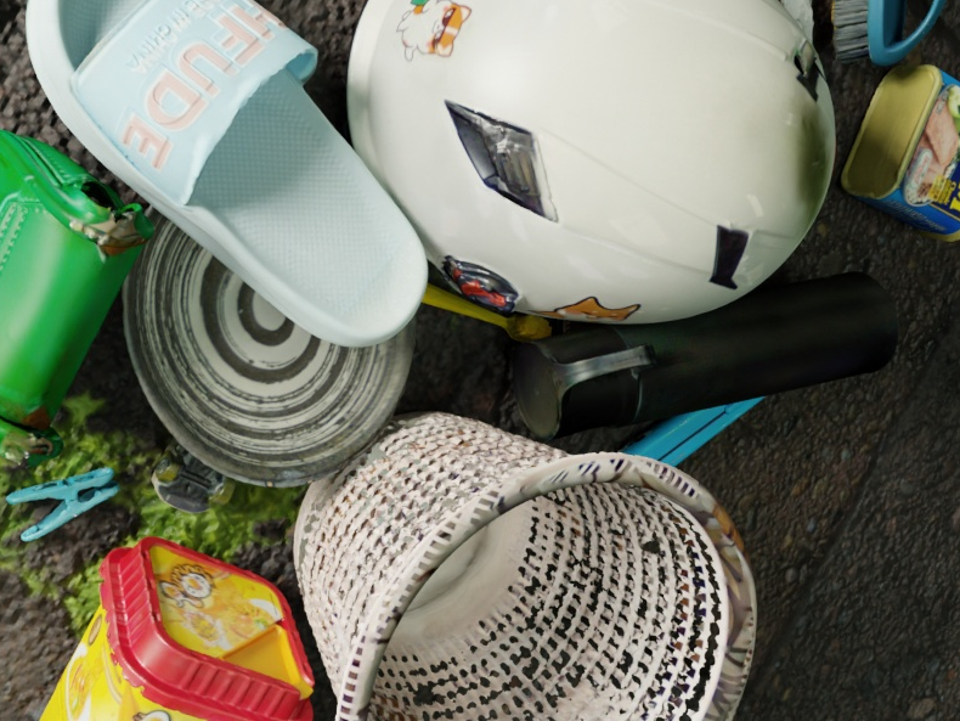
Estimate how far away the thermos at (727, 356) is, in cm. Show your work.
Opposite edges: (513, 397), (897, 310)
Real size parallel to the image plane ≈ 24.0 cm
Size in the image = √((897 - 513)² + (397 - 310)²) = 394 px
Focal length ≈ 1120 px
Distance from the camera = focal length × real size / size in the image = 1120 × 24.0 / 394 = 68.2 cm
